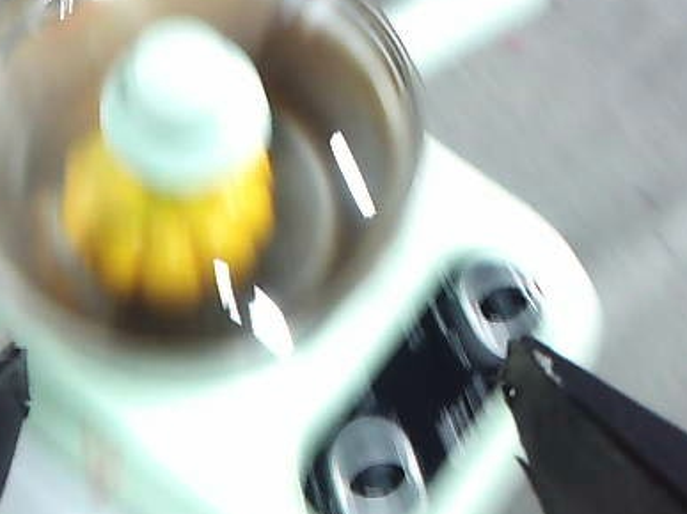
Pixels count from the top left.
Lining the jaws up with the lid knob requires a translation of two centimetres left and one centimetre up.
